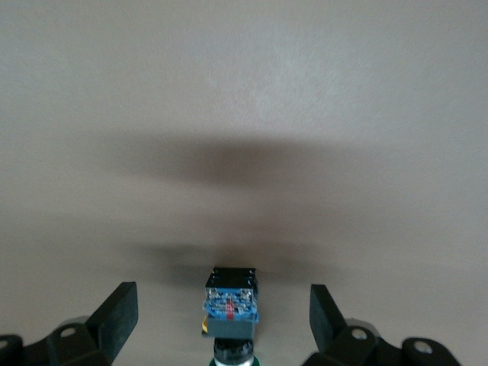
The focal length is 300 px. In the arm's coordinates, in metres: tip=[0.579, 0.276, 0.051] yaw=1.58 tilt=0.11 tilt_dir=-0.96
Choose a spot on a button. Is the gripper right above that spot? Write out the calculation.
Button: pixel (230, 309)
Going straight down, the gripper lands at: (237, 250)
Offset right in the image ≈ -0.002 m
Offset up in the image ≈ -0.028 m
Image right, in the arm's axes = (cos(yaw), sin(yaw)) = (cos(1.58), sin(1.58)) = (-0.009, 1.000)
Image up, in the arm's axes = (-sin(yaw), cos(yaw)) = (-1.000, -0.009)
Move = offset right × image right + offset up × image up = -0.002 × (-0.009, 1.000) + (-0.028) × (-1.000, -0.009) = (0.028, -0.002) m
Target = tip + move = (0.579, 0.276) + (0.028, -0.002) = (0.607, 0.274) m
Distance to move = √(0.028² + (-0.002)²) = 0.028 m
Lined up (within 0.02 m)? 0.028 ≥ 0.02, so no
